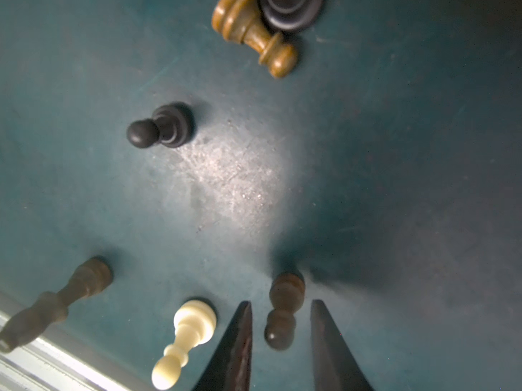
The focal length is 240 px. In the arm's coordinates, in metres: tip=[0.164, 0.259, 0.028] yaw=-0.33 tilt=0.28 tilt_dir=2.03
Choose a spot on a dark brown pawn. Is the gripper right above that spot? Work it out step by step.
Dark brown pawn: pixel (283, 314)
Spot straight below the gripper: (274, 318)
Error right in the picture ~ 0.003 m
Error up in the picture ~ -0.001 m
Picture right, in the arm's axes = (cos(yaw), sin(yaw)) = (cos(-0.33), sin(-0.33)) = (0.946, -0.324)
Picture up, in the arm's axes = (-sin(yaw), cos(yaw)) = (0.324, 0.946)
Move = error right * picture right + error up * picture up = 0.003 * (0.946, -0.324) + (-0.001) * (0.324, 0.946) = (0.003, -0.002) m
Target = tip + move = (0.164, 0.259) + (0.003, -0.002) = (0.167, 0.257) m
Length of the move = sqrt(0.003**2 + (-0.002)**2) = 0.004 m
Lined up (within 0.02 m)? 0.004 < 0.02, so yes
